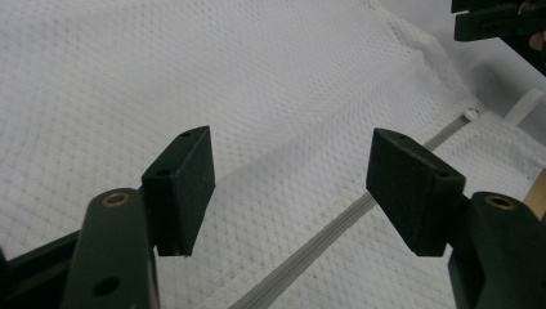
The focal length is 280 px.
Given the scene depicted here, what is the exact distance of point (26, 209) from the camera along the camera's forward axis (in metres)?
0.135

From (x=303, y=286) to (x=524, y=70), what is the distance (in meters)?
0.432

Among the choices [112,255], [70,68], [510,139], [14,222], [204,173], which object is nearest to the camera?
[112,255]

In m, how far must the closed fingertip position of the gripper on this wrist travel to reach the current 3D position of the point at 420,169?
0.047

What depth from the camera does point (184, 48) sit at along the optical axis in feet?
0.693

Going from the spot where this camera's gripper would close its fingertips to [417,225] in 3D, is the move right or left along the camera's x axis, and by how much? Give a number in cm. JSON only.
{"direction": "right", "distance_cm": 3.8}

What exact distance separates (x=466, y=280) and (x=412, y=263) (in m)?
0.131

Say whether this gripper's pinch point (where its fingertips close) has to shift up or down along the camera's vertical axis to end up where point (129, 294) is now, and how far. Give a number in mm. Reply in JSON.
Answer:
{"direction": "down", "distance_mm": 28}

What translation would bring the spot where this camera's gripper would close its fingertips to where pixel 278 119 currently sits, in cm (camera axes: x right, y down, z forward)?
(-0.1, -2.1, 9.6)

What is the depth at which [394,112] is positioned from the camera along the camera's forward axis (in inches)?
9.69

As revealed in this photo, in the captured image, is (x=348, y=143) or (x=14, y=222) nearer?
(x=14, y=222)

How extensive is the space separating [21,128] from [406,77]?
30.0cm

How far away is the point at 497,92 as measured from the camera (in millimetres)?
325

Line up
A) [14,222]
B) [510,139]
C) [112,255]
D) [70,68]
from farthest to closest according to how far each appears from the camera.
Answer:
[510,139] → [70,68] → [14,222] → [112,255]

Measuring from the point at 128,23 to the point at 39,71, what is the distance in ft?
0.225

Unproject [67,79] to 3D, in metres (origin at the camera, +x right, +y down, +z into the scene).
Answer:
(-0.128, -0.047, 0.173)

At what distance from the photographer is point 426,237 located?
8.2 centimetres

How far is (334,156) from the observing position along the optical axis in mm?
204

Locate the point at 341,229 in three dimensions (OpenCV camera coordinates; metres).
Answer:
(0.044, 0.048, 0.178)

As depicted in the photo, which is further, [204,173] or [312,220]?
[312,220]

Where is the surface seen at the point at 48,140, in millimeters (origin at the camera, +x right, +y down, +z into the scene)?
(-124, -8, 152)

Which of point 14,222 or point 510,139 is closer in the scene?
point 14,222

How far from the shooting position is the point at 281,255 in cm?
15.9

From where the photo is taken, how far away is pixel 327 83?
23.9 cm

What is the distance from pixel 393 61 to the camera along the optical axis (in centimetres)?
28.0

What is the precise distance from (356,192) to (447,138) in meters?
0.118

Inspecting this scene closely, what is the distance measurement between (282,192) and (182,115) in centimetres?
8.3
